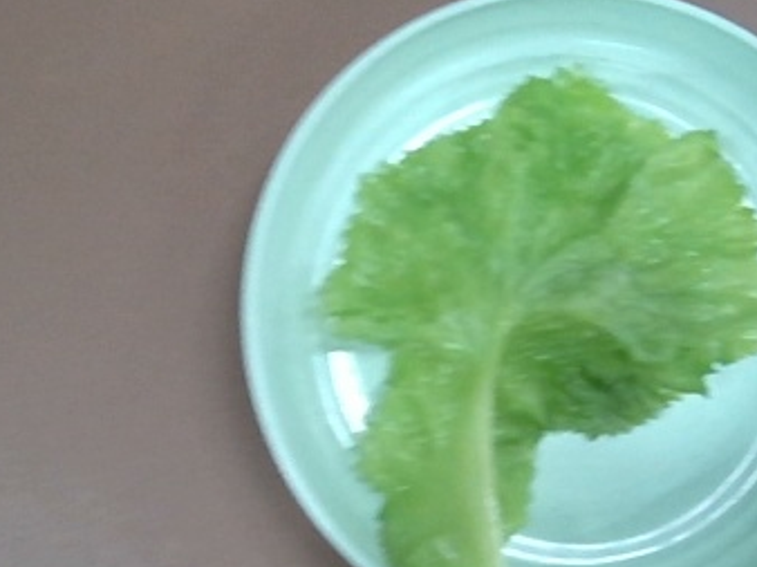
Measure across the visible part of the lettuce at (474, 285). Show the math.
Physical size ≈ 11.1 cm
Edges: (359, 187), (638, 425)
Apparent size = √((638 − 359)² + (425 − 187)²) = 367 px
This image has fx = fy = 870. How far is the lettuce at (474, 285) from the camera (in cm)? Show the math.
Depth = focal length × physical size / apparent size = 870 × 11.1 / 367 = 26.3 cm
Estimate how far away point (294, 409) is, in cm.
24.5
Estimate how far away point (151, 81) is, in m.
0.276
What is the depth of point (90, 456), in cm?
26.0
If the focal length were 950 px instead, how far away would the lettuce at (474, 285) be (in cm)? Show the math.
Depth = focal length × physical size / apparent size = 950 × 11.1 / 367 = 28.7 cm
